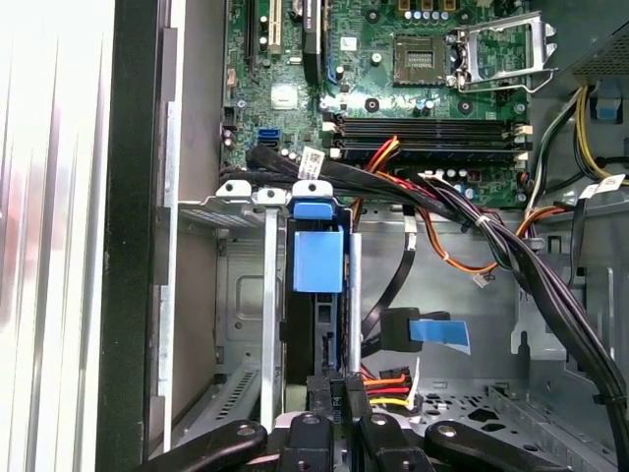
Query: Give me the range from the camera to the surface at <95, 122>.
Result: about 332 mm
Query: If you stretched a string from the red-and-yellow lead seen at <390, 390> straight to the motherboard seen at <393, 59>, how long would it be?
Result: about 254 mm
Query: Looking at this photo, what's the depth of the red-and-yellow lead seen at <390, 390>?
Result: about 177 mm
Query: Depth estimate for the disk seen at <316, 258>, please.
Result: about 167 mm
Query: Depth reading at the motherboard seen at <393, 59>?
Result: about 312 mm
